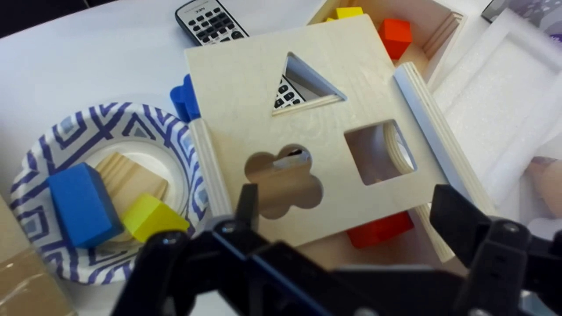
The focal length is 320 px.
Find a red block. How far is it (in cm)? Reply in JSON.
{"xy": [380, 229], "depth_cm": 23.5}
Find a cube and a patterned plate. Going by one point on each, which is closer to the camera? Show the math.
Cube: pixel (396, 37), depth ~ 32.3 cm
Patterned plate: pixel (65, 136), depth ~ 27.6 cm
Comparison: 27.6 < 32.3
Closer: patterned plate
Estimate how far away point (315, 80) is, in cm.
20.3
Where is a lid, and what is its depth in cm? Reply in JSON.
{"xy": [233, 83], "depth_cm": 18.9}
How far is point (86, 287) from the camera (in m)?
0.26
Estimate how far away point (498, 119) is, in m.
0.34
